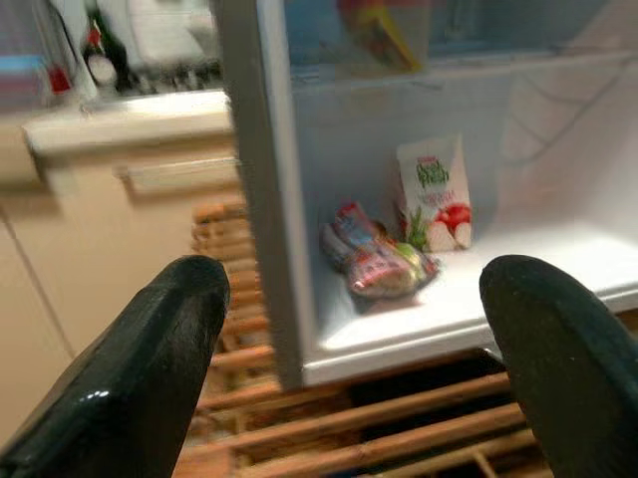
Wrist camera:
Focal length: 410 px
juice carton pixel: (434, 194)
the spot at (225, 205) range from camera: 67 centimetres
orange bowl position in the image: Not visible
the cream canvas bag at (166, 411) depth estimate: Not found
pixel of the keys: No keys visible
spatial distance the spot at (202, 206) to the snack bag at (374, 261): 40 centimetres
